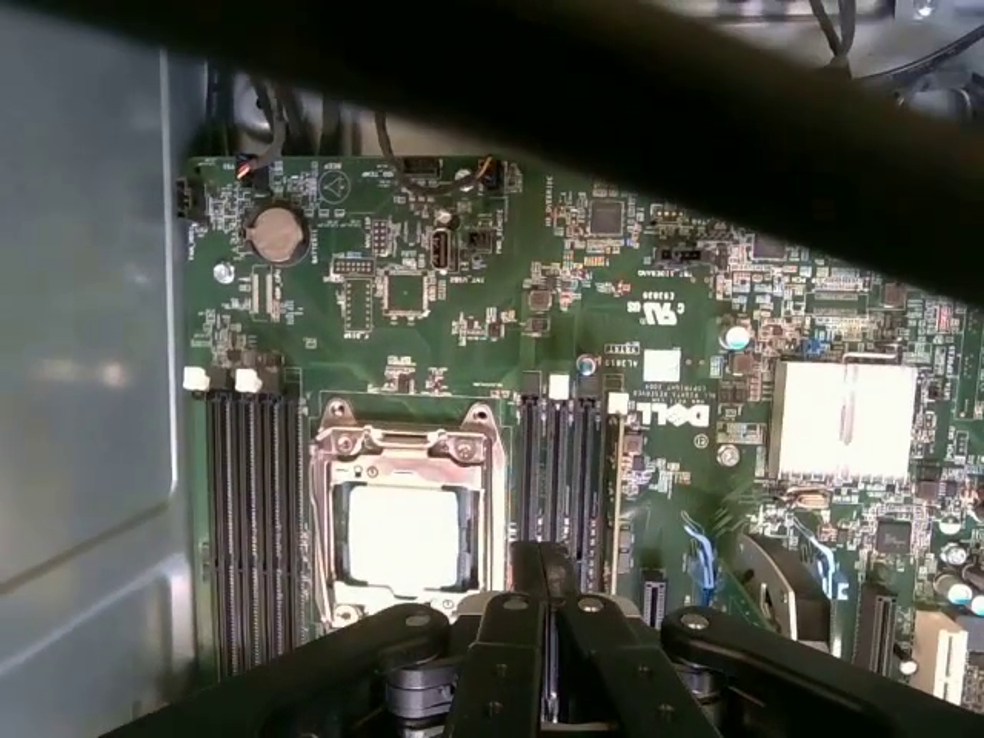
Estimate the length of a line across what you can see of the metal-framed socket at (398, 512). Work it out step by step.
Real span ≈ 7.7 cm
Opposite edges: (309, 512), (506, 512)
Span in pixels = 506 - 309 = 197 px
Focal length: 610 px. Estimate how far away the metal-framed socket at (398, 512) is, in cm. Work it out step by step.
Depth = focal length · real span / span in pixels = 610 · 7.7 / 197 = 23.8 cm
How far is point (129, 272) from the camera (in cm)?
21.0
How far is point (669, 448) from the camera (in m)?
0.23
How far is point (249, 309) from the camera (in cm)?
23.5
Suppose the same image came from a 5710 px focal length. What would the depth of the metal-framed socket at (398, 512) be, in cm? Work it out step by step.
Depth = focal length · real span / span in pixels = 5710 · 7.7 / 197 = 223.2 cm
